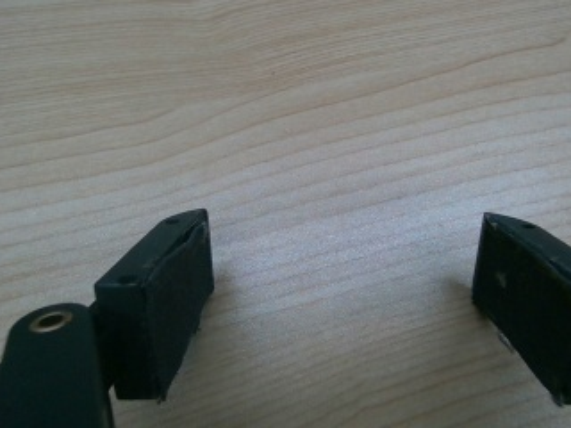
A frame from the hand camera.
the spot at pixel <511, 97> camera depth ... 14.5 centimeters
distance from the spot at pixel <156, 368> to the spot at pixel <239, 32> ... 14.0 centimeters
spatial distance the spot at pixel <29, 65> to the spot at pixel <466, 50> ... 17.7 centimeters
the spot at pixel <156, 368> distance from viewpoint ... 7.0 centimeters
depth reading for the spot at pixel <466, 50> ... 15.6 centimeters
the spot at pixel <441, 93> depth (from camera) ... 14.6 centimeters
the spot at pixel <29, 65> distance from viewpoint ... 15.9 centimeters
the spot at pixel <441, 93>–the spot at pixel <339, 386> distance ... 11.2 centimeters
